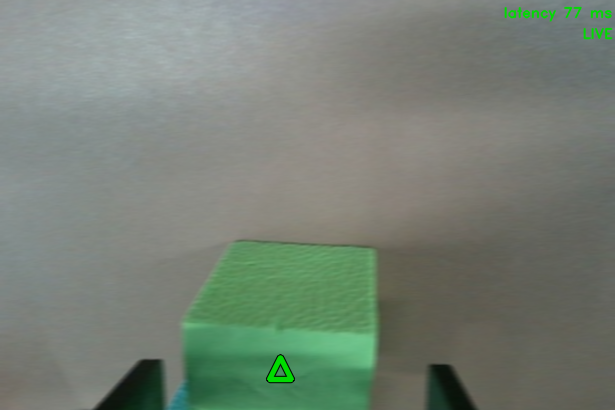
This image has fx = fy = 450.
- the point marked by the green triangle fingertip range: 1.2 inches.
